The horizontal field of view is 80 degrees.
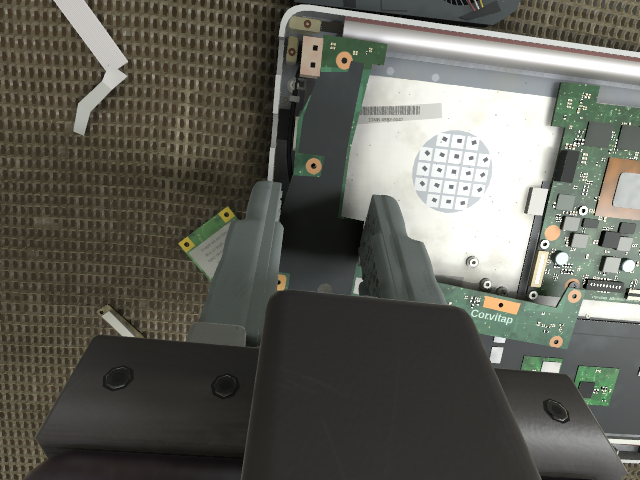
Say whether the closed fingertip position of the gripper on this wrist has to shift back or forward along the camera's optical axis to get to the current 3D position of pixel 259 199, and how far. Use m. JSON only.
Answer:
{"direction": "back", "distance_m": 0.024}

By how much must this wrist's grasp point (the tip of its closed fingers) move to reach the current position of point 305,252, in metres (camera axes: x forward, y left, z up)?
(0.005, 0.007, -0.015)

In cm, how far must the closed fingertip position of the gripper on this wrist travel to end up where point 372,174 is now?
3.3

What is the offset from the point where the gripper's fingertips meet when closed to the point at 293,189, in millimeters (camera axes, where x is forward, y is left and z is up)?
(-1, 12, 11)

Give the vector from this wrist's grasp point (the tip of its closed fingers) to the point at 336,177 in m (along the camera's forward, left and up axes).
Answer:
(-0.001, -0.006, 0.016)

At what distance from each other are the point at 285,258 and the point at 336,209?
0.03 meters

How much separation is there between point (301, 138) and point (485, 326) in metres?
0.12

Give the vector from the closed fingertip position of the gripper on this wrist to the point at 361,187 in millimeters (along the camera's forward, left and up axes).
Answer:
(14, -18, 14)

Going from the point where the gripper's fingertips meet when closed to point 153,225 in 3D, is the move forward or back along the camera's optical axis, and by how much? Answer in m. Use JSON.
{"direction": "forward", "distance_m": 0.023}

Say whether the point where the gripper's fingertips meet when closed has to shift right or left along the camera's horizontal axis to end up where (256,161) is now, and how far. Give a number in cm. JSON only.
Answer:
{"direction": "left", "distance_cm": 3.0}

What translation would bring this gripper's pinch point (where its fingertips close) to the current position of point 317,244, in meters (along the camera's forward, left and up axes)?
(0.005, 0.002, -0.011)

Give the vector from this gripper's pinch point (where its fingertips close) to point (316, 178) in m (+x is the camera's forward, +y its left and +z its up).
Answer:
(-0.002, 0.002, 0.016)

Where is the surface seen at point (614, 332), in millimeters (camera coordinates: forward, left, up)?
(194, -149, -47)

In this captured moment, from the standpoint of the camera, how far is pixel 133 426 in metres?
0.06

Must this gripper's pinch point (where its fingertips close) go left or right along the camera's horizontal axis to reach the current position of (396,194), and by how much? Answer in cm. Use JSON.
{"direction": "right", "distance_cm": 3.4}

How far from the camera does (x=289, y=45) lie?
0.502 ft

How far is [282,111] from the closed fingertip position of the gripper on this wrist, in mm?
48

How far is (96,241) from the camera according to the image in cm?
18.0

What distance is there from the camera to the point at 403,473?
0.124ft

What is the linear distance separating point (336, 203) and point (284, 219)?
0.02m
